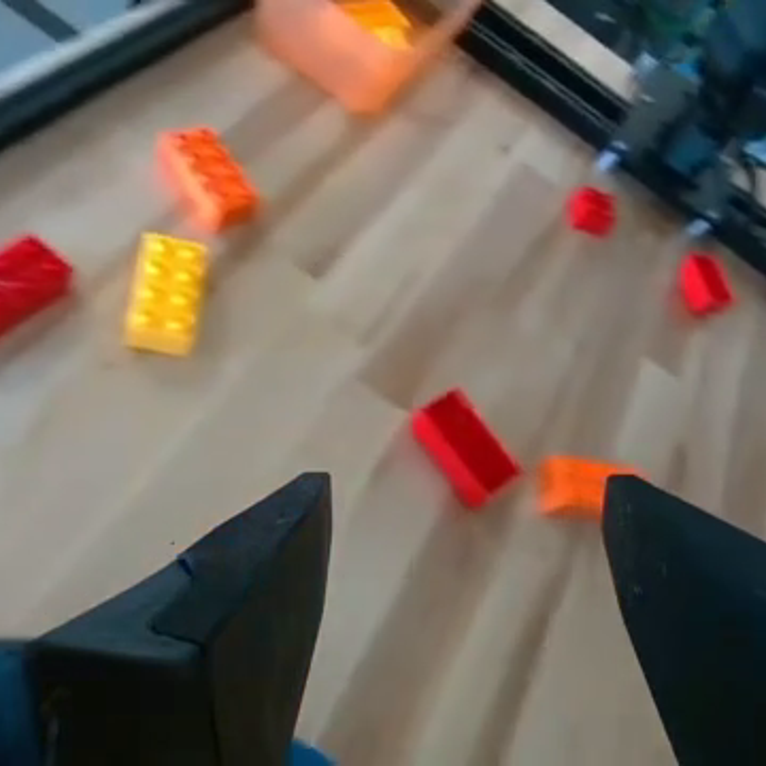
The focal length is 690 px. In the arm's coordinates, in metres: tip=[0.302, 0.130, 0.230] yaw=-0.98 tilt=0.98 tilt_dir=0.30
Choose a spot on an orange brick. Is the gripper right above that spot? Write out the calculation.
Orange brick: at (571, 475)
Spot straight below the gripper: (224, 716)
Error right in the picture: about 0.182 m
Error up in the picture: about 0.139 m
Picture right, in the arm's axes = (cos(yaw), sin(yaw)) = (cos(-0.98), sin(-0.98)) = (0.557, -0.830)
Picture up, in the arm's axes = (-sin(yaw), cos(yaw)) = (0.830, 0.557)
Move = error right * picture right + error up * picture up = 0.182 * (0.557, -0.830) + 0.139 * (0.830, 0.557) = (0.217, -0.074) m
Goal = tip + move = (0.302, 0.130) + (0.217, -0.074) = (0.519, 0.056) m
Length of the move = sqrt(0.217^2 + (-0.074)^2) = 0.229 m
Lined up (within 0.02 m)? 0.229 >= 0.02, so no
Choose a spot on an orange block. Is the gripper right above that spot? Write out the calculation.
Orange block: at (207, 177)
Spot straight below the gripper: (224, 716)
Error right in the picture: about -0.057 m
Error up in the picture: about 0.290 m
Picture right, in the arm's axes = (cos(yaw), sin(yaw)) = (cos(-0.98), sin(-0.98)) = (0.557, -0.830)
Picture up, in the arm's axes = (-sin(yaw), cos(yaw)) = (0.830, 0.557)
Move = error right * picture right + error up * picture up = -0.057 * (0.557, -0.830) + 0.290 * (0.830, 0.557) = (0.209, 0.209) m
Goal = tip + move = (0.302, 0.130) + (0.209, 0.209) = (0.511, 0.339) m
Length of the move = sqrt(0.209^2 + 0.209^2) = 0.296 m
Lined up (within 0.02 m)? 0.296 >= 0.02, so no
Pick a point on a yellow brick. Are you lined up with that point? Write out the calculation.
Yellow brick: at (173, 258)
Spot straight below the gripper: (224, 716)
Error right in the picture: about -0.065 m
Error up in the picture: about 0.222 m
Picture right, in the arm's axes = (cos(yaw), sin(yaw)) = (cos(-0.98), sin(-0.98)) = (0.557, -0.830)
Picture up, in the arm's axes = (-sin(yaw), cos(yaw)) = (0.830, 0.557)
Move = error right * picture right + error up * picture up = -0.065 * (0.557, -0.830) + 0.222 * (0.830, 0.557) = (0.148, 0.178) m
Goal = tip + move = (0.302, 0.130) + (0.148, 0.178) = (0.450, 0.308) m
Length of the move = sqrt(0.148^2 + 0.178^2) = 0.231 m
Lined up (within 0.02 m)? 0.231 >= 0.02, so no
